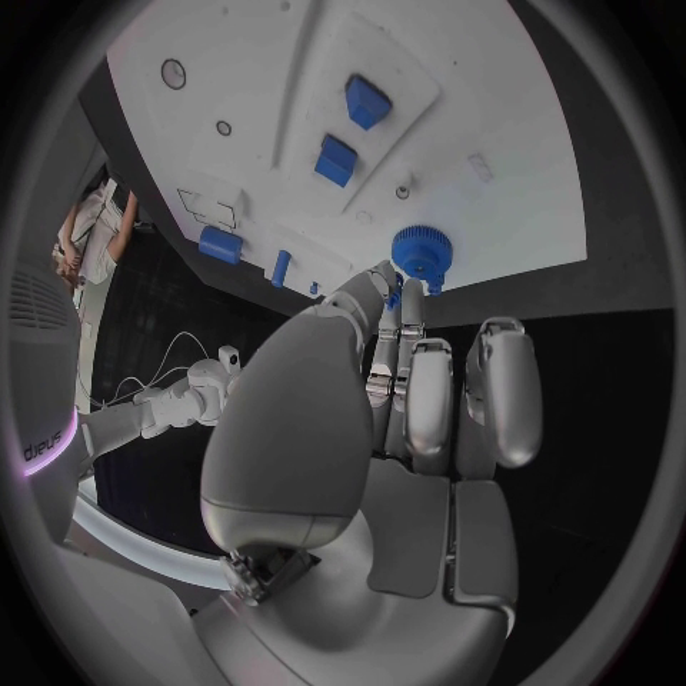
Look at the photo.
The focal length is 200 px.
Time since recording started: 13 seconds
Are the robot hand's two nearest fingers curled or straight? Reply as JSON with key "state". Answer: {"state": "curled"}
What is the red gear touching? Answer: The gear is blue, not red; a robot finger is by it.
Check which of the point at column 280, row 265 and the point at column 453, row 202 is farther from the camera. Reply in plain English. Answer: It would be the point at column 280, row 265.
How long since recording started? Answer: 13 seconds
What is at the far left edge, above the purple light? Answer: A vent grille
Estimate the camera's range to the point at column 362, row 252. Reply in plain English. Answer: 21.1 cm or so.
Distance of the gear at column 422, row 255 from the lens? Reply in plain English. Answer: The camera is 15.4 cm from the gear at column 422, row 255.
